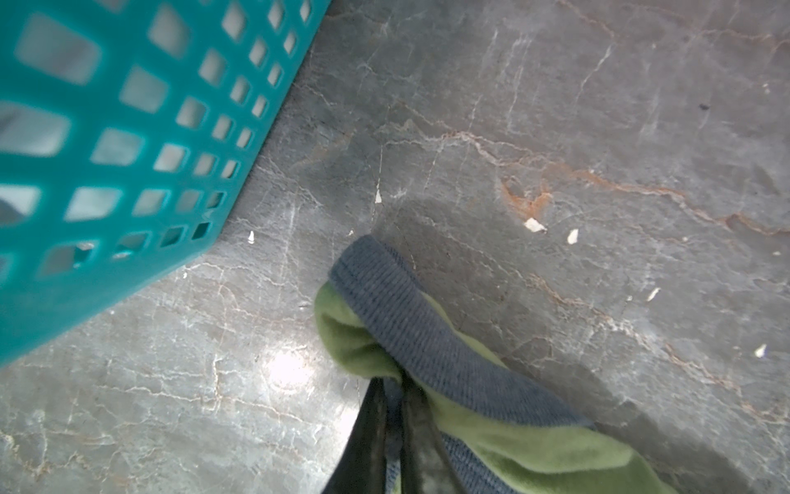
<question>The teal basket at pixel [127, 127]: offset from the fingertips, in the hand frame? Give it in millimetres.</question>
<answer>left by 50, up by 82, back by 8</answer>
